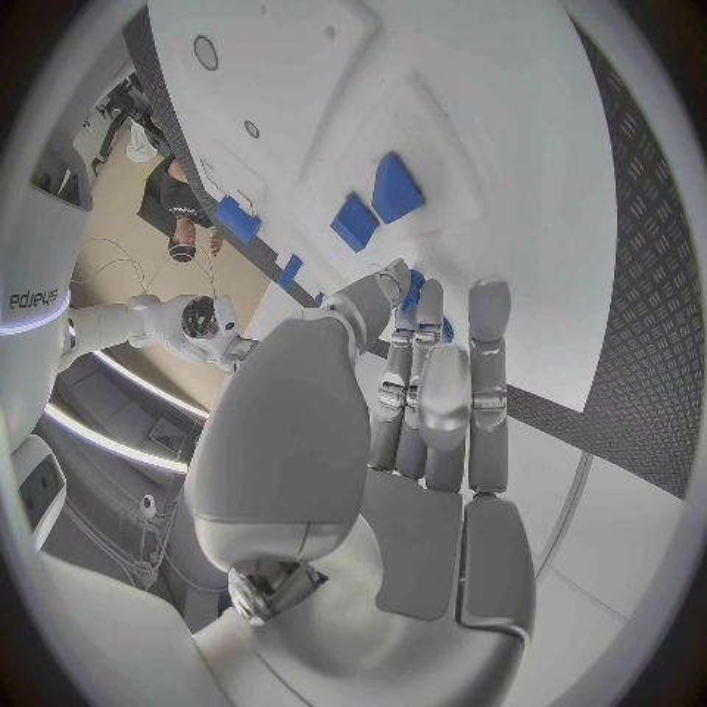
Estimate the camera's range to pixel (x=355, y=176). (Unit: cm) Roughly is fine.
~9cm
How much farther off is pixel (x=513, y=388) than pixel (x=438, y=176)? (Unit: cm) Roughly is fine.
~11cm
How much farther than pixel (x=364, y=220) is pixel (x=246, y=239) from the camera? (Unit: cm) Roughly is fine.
~13cm
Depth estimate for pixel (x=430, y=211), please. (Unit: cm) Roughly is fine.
~8cm
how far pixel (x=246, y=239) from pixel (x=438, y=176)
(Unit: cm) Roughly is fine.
~26cm
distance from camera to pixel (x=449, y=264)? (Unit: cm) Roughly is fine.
~11cm
